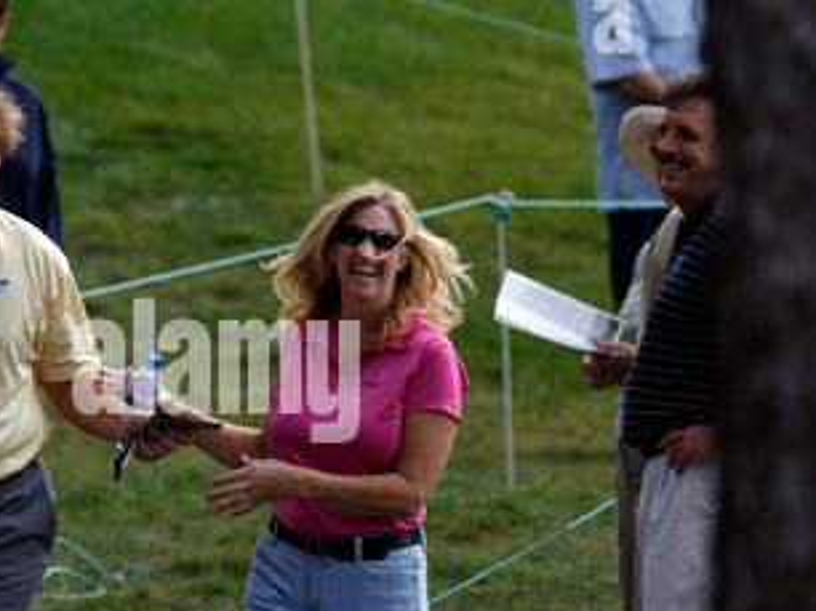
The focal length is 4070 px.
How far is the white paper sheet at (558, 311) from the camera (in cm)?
1062.5
